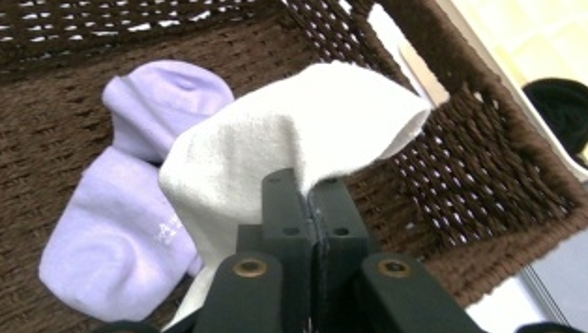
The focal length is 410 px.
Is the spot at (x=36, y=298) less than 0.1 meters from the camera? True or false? False.
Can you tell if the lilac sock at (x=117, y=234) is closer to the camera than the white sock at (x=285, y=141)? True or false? False.
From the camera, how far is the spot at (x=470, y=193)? 0.269 meters.
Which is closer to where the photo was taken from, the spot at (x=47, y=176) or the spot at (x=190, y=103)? The spot at (x=47, y=176).
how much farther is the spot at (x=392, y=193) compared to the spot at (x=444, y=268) 0.083 meters.
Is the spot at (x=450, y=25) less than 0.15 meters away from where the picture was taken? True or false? False.
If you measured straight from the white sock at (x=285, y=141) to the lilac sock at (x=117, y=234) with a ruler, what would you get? 0.170 meters.
